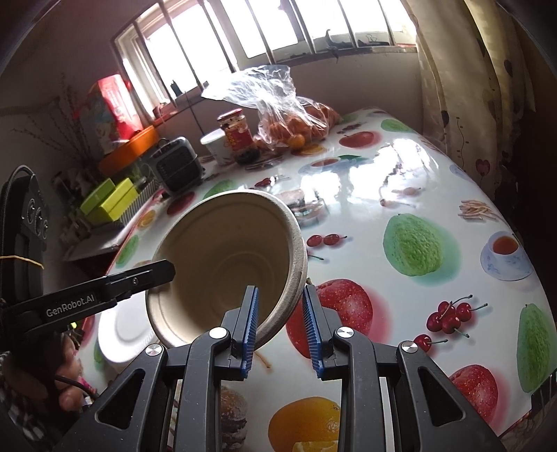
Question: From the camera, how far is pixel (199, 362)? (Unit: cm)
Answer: 6.0 cm.

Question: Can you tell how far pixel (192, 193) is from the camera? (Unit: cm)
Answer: 49.1 cm.

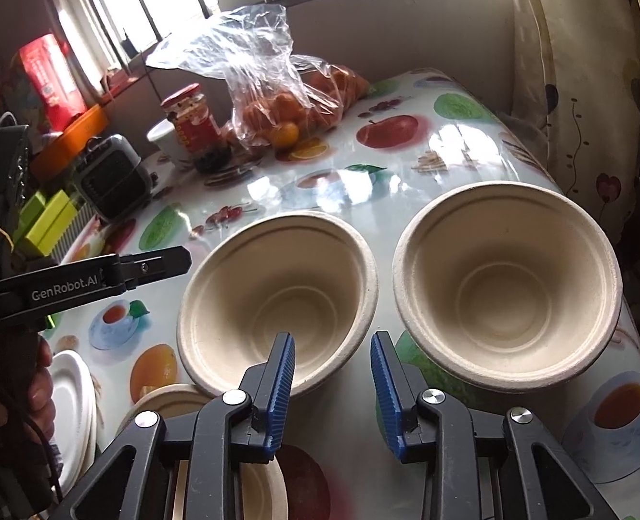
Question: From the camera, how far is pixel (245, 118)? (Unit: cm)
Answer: 38.4 cm.

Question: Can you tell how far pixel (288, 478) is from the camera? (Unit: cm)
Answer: 14.0 cm.

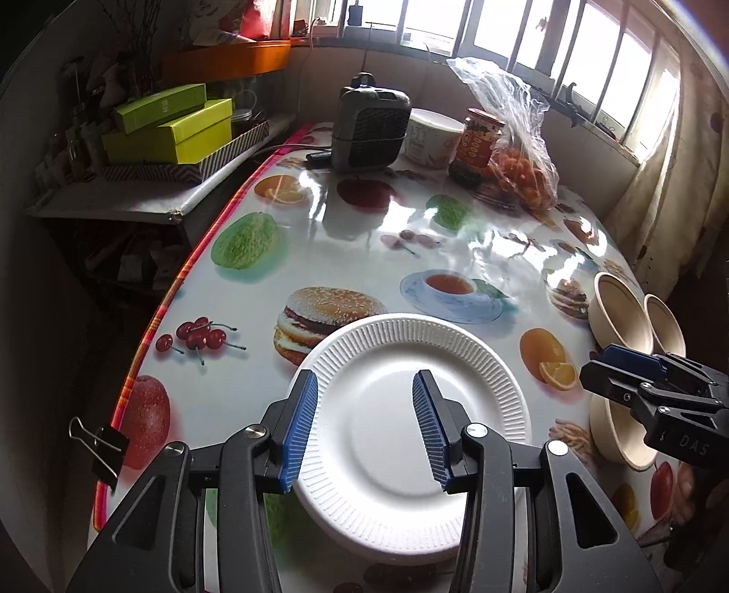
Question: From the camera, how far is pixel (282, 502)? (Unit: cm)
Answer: 14.5 cm.

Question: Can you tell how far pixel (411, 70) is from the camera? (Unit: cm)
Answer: 48.2 cm.

